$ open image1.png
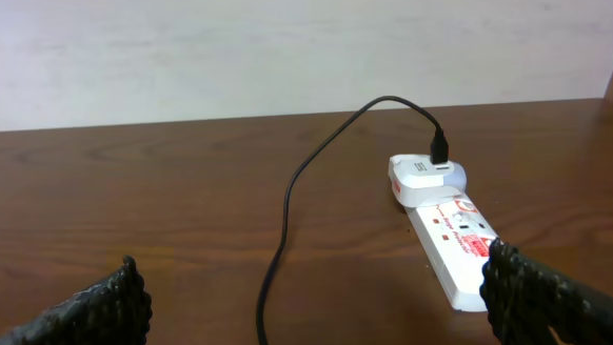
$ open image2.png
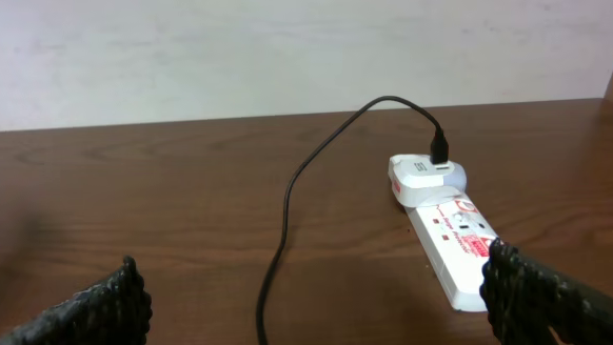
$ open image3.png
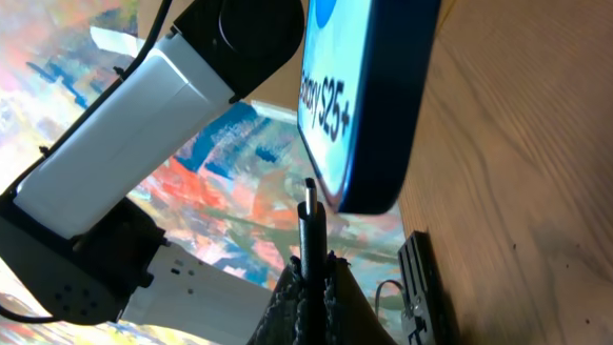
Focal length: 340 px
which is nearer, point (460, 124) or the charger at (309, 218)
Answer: Closer: the charger at (309, 218)
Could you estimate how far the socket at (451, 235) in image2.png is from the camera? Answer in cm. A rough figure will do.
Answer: That's 30 cm.
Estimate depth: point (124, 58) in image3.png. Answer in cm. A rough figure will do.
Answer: Approximately 79 cm.
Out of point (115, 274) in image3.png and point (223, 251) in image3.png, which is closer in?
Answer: Point (115, 274) in image3.png is closer to the camera.
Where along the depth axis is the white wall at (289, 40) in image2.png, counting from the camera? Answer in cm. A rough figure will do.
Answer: I'd say 54 cm.
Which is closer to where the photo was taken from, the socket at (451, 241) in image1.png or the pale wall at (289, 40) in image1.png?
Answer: It looks like the socket is nearer.
